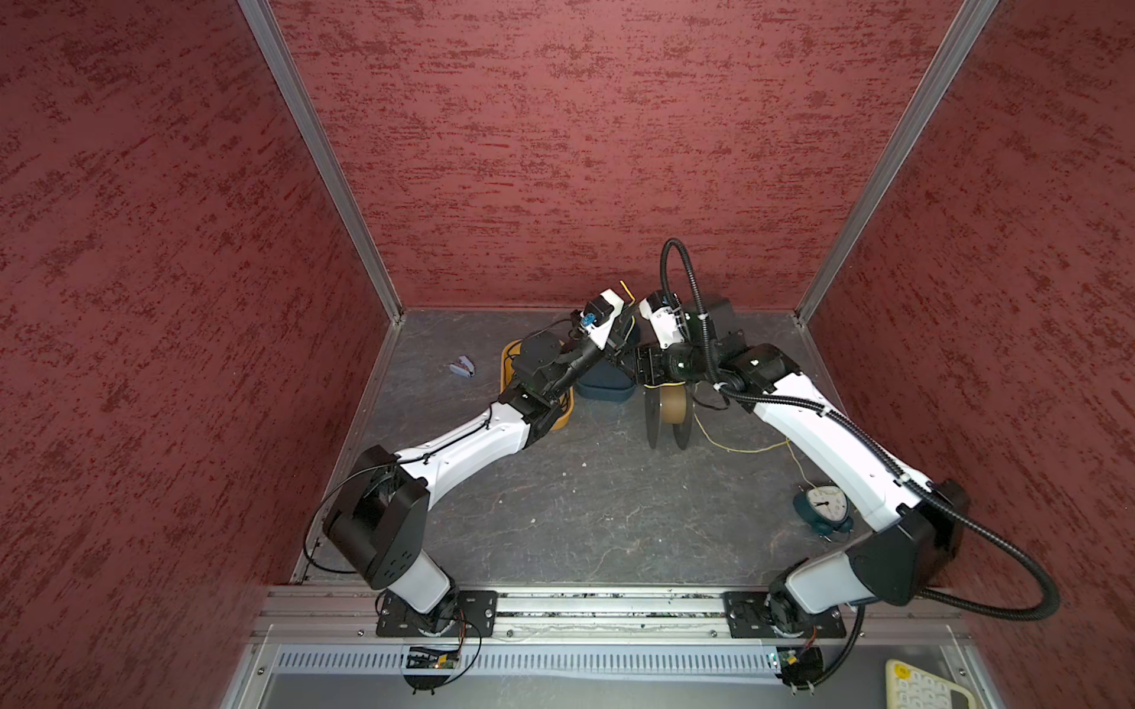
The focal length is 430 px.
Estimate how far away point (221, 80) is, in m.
0.67
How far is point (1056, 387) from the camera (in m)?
0.61
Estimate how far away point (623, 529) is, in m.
0.86
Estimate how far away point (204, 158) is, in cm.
64.8
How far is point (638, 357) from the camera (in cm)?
67.6
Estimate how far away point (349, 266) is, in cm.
104.7
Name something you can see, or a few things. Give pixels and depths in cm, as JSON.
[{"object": "perforated cable tray", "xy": [388, 663], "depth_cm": 72.2}, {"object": "yellow white calculator", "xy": [907, 686], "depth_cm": 67.7}]
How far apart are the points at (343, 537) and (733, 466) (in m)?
0.77
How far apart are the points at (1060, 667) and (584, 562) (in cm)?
70.3
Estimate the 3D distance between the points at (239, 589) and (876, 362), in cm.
132.2
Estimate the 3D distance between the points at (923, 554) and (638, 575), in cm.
50.4
